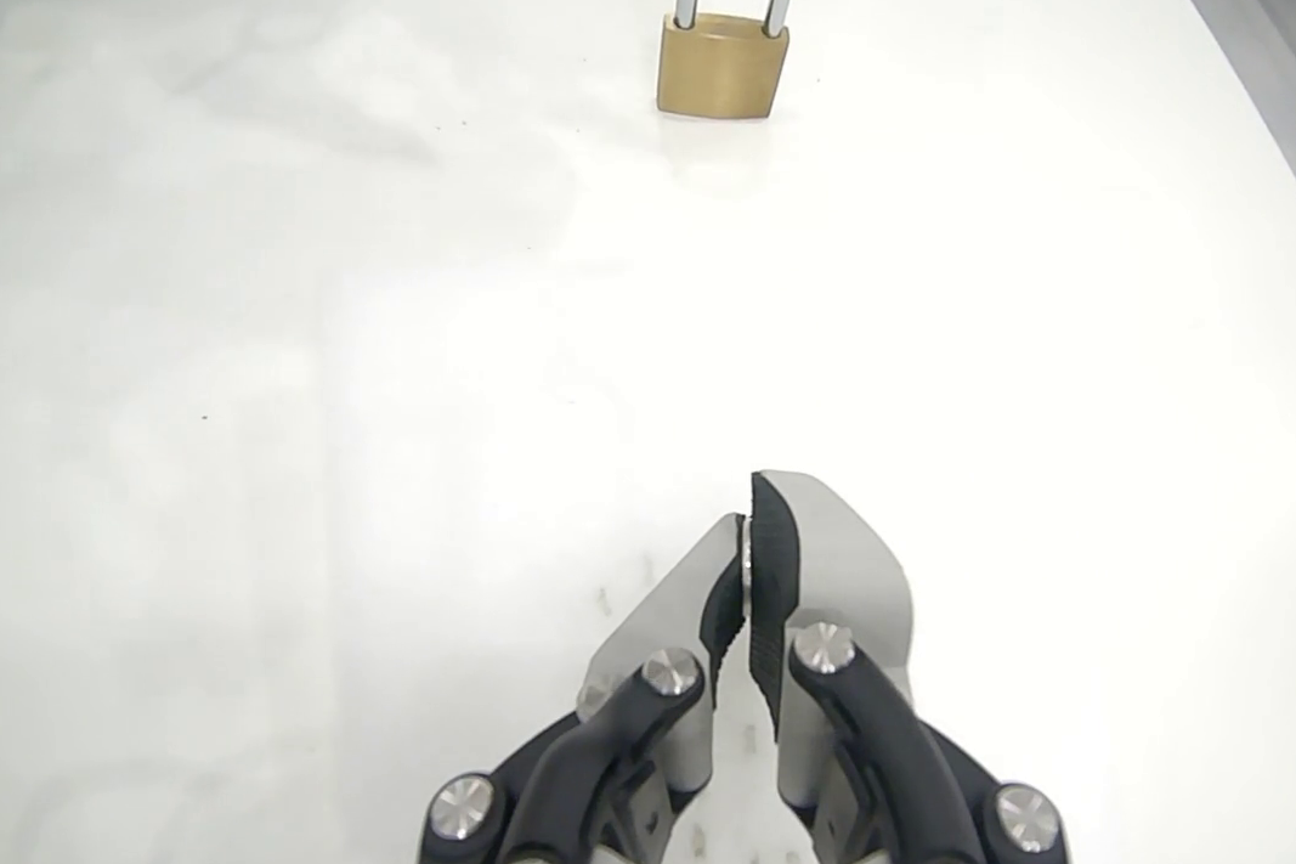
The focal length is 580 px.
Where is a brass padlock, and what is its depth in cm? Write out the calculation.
Position in the image: (719, 66)
Opposite edges: (673, 13), (786, 28)
Span in the image = sqrt((786 - 673)**2 + (28 - 13)**2) = 114 px
True span ~ 3.9 cm
Depth = focal length * true span / span in the image = 580 * 3.9 / 114 = 19.8 cm
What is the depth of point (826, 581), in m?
0.087
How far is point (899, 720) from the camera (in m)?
0.073
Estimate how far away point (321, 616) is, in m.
0.149
